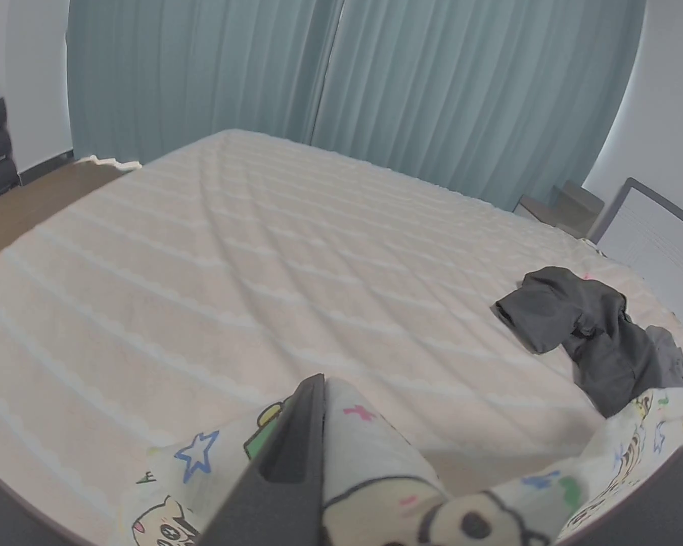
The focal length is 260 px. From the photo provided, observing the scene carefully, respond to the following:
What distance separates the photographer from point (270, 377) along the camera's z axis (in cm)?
25.2

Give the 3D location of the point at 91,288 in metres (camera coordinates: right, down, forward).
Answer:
(-0.329, 0.030, 0.259)

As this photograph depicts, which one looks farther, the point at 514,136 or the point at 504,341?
the point at 514,136

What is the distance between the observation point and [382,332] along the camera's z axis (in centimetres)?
35.7

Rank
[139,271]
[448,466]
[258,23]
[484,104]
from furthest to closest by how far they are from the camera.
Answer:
[484,104] > [258,23] > [139,271] > [448,466]

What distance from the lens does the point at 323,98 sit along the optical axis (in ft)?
3.459

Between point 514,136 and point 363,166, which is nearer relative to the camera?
point 363,166

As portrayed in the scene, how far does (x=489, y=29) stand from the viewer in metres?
0.803

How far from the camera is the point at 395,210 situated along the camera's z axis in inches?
27.42

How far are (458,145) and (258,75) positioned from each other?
1048 mm

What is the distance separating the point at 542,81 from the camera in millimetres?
924

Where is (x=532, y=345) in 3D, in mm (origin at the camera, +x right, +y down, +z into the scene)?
(337, 135, 403)

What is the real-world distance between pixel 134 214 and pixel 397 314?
49.6 cm

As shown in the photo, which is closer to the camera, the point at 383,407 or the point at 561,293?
the point at 383,407

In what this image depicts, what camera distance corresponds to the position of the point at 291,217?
0.522 meters

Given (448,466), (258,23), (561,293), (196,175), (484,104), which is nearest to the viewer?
(448,466)

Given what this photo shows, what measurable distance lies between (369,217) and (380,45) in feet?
2.990

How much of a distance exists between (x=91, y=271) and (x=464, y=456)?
0.526 m

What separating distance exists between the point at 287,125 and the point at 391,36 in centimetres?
64.3

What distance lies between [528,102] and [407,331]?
56.48 inches

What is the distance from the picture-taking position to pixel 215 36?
84.6 cm

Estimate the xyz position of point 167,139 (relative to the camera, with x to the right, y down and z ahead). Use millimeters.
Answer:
(-997, -745, 1184)

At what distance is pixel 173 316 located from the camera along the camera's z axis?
27.8 cm
